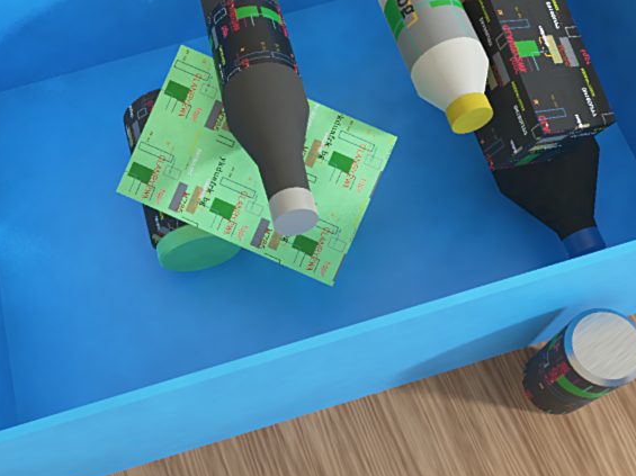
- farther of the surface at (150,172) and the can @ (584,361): the surface at (150,172)
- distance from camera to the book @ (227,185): 0.559 m
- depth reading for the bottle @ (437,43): 0.513 m
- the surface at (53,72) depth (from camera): 0.732 m
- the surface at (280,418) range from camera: 0.590 m
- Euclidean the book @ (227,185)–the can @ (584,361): 0.281 m
